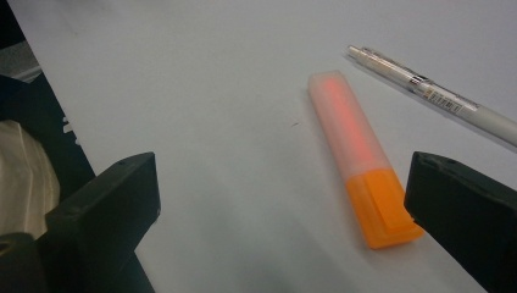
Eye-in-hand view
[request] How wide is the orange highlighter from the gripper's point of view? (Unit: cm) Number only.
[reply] 2.7
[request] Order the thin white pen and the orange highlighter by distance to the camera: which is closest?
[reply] orange highlighter
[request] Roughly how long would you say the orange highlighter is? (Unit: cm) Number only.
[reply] 11.6
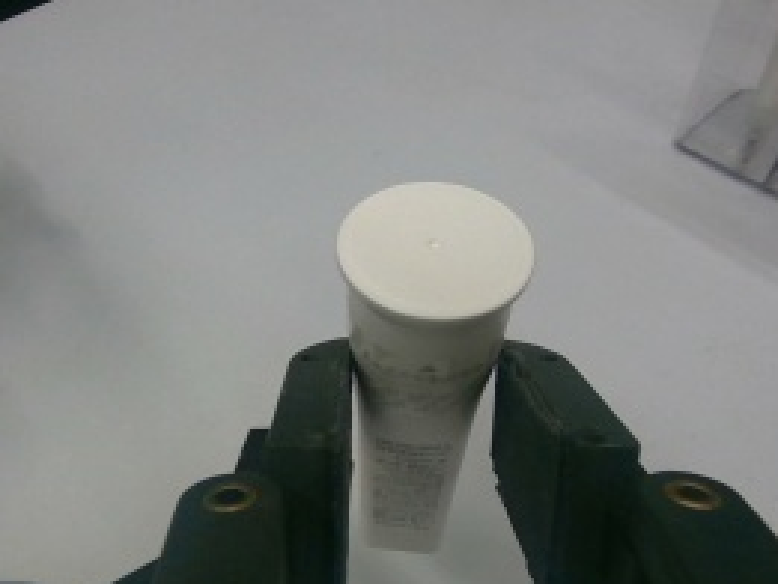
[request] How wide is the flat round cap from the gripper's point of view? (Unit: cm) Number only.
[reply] 2.5
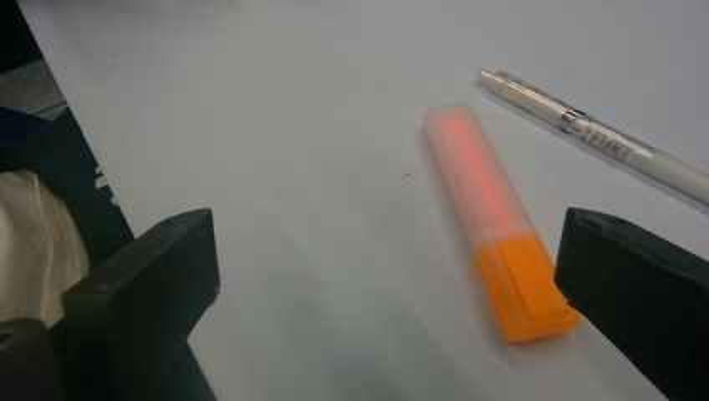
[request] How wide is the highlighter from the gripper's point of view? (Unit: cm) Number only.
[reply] 2.7
